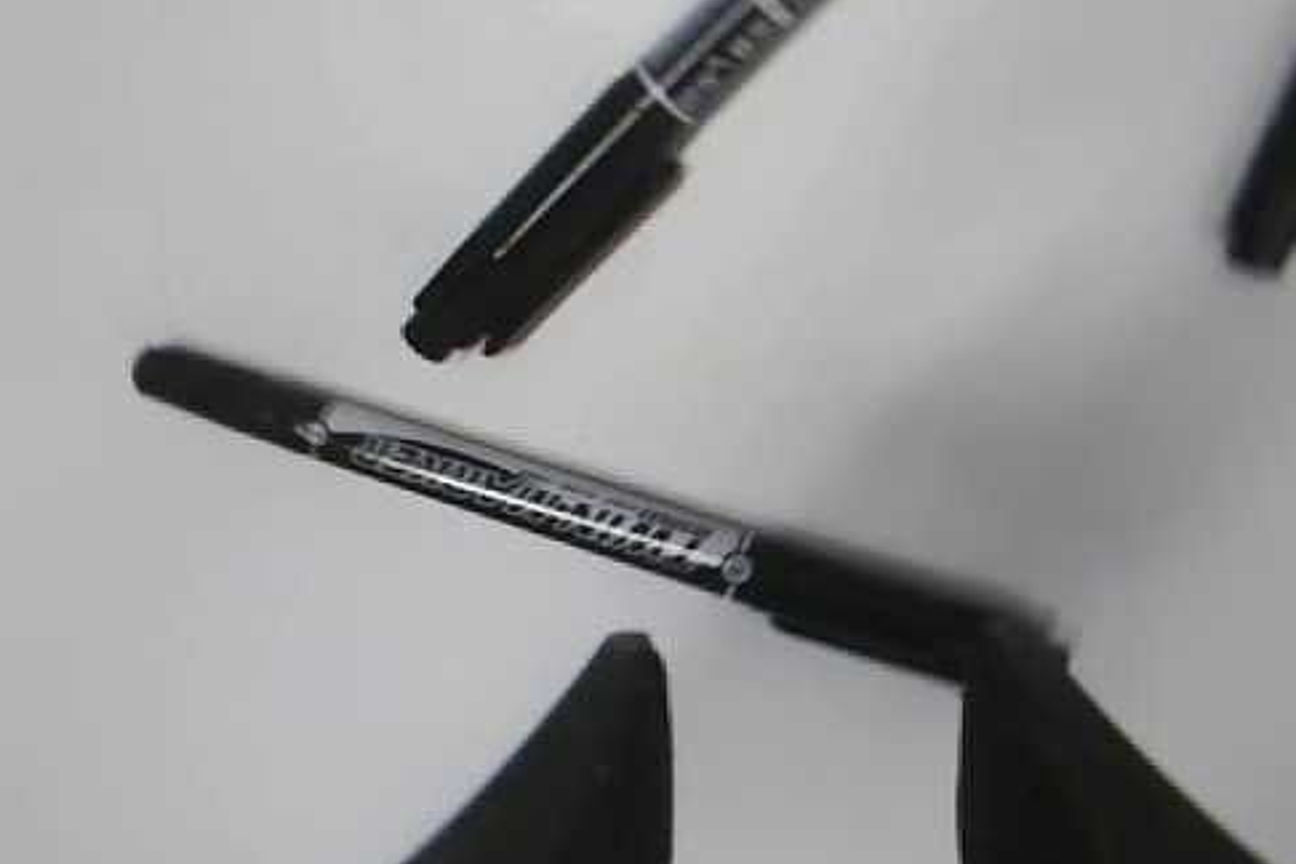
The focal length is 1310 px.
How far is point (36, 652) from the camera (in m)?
0.212
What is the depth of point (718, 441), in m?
0.187
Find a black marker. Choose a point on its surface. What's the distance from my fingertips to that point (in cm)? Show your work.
Where the fingertips would meet: pixel (819, 734), depth ≈ 12.1 cm
Black marker: pixel (830, 596), depth ≈ 18.7 cm
Ahead = object depth − fingertip depth = 18.7 − 12.1 = 6.6 cm
Right of the fingertips ≈ 0.1 cm
Down from the fingertips ≈ -0.6 cm
Distance = √(ahead² + right² + down²) = √(6.6² + 0.1² + (-0.6)²) = 6.6 cm
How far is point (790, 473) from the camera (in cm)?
18.8
